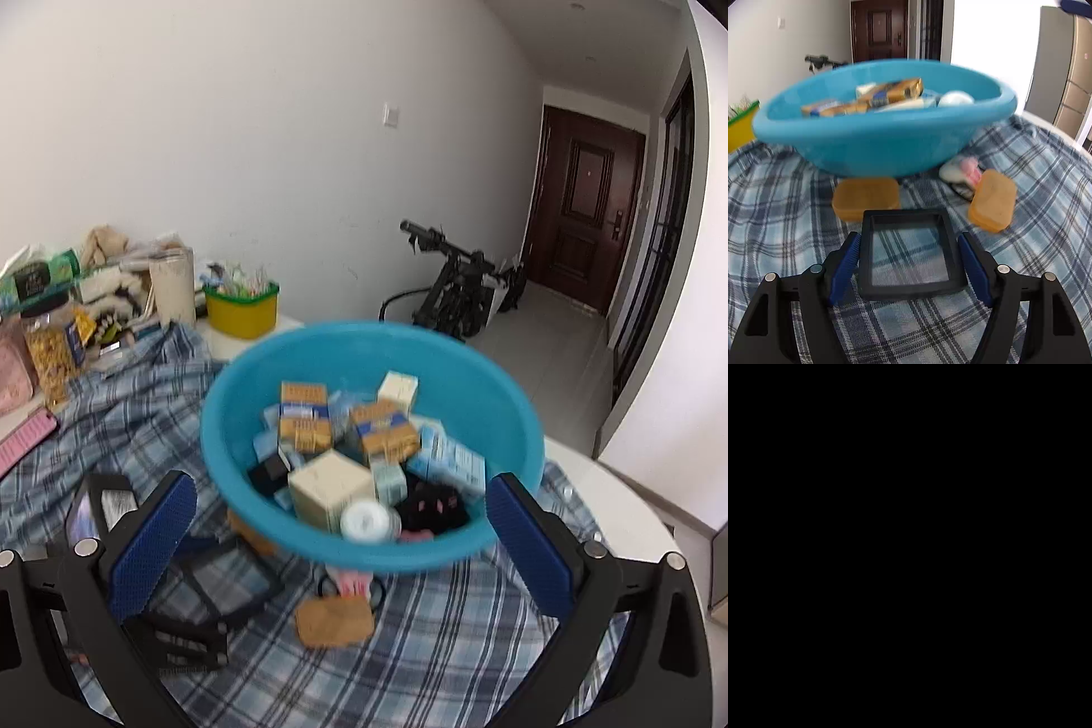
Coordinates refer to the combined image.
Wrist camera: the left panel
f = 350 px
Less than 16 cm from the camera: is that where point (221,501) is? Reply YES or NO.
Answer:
NO
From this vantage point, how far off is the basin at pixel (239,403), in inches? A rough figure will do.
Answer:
The camera sees the basin at pixel (239,403) at a depth of 14 in.
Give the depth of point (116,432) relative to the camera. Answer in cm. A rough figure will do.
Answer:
The distance between the lens and point (116,432) is 35 cm.
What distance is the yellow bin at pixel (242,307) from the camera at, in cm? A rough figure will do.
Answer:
From the viewpoint of this photo, the yellow bin at pixel (242,307) is 56 cm away.
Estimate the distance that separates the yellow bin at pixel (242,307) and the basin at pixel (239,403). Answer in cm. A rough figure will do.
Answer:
The yellow bin at pixel (242,307) and the basin at pixel (239,403) are 26 cm apart.
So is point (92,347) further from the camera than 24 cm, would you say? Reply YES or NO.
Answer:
YES
